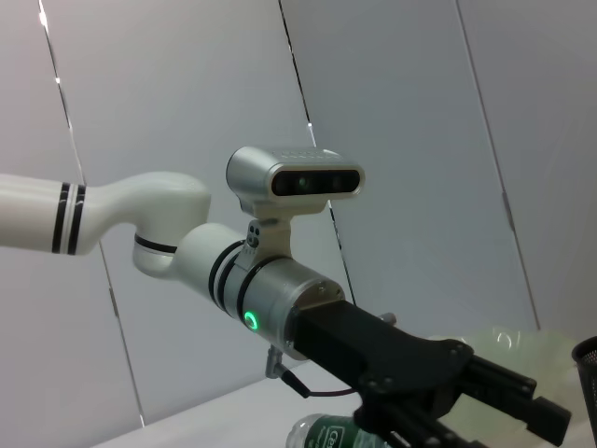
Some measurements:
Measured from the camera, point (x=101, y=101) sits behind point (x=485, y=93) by 0.209 metres.
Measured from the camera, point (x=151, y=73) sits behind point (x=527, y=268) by 0.243 metres.
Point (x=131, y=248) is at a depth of 0.874 metres.
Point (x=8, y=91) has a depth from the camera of 0.821 metres.
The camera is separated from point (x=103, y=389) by 0.838 metres.
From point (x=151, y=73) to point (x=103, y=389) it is 0.495 metres.
